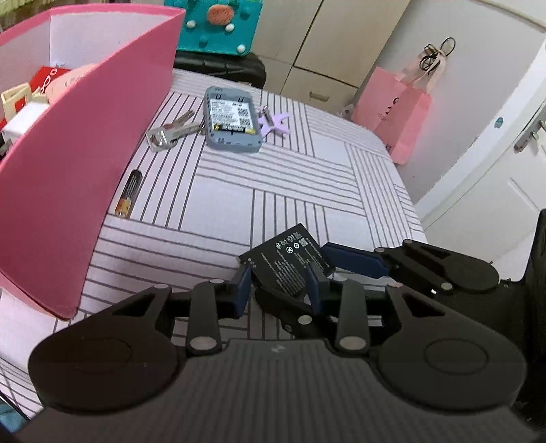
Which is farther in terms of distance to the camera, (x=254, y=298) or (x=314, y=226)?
(x=314, y=226)

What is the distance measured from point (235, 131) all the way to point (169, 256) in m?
0.143

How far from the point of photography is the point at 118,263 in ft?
0.474

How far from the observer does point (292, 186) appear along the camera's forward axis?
25.3cm

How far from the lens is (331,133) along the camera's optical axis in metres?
0.354

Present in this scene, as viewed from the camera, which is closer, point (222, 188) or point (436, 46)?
point (222, 188)

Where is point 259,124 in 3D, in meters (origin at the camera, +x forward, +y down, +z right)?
(0.275, -0.097, -0.019)

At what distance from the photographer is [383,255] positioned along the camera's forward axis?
16.8cm

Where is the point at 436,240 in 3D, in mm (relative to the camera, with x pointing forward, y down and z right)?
(866, 117, 636)

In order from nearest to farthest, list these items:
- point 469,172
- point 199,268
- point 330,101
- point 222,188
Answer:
point 199,268 → point 222,188 → point 469,172 → point 330,101

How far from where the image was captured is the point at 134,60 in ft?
0.433

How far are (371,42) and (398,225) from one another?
0.978 metres

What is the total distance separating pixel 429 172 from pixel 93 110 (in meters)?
0.807

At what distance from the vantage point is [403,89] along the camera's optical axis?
721mm

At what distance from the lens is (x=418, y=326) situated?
0.061 m

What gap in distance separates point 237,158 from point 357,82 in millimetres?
1047

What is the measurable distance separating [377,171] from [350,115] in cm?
81.7

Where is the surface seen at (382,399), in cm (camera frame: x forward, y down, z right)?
(3.9, 4.0, 2.2)

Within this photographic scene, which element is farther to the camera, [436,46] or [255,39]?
[255,39]

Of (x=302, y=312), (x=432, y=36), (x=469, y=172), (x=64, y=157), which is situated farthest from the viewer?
(x=432, y=36)

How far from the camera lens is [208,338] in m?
0.061

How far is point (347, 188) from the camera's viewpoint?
0.934 ft
